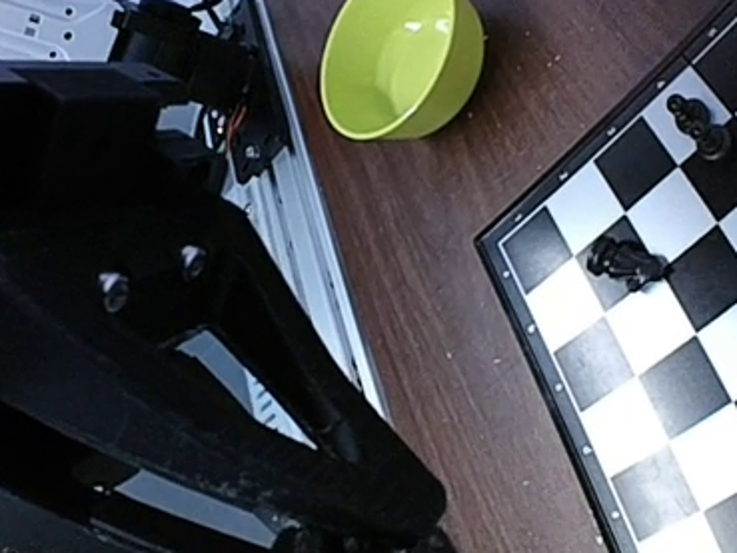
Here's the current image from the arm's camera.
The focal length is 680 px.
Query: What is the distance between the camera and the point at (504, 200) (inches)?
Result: About 13.9 inches.
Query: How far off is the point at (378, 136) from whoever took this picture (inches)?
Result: About 14.2 inches.
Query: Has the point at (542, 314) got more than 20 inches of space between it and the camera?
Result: No.
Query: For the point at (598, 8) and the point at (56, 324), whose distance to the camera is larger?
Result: The point at (598, 8).
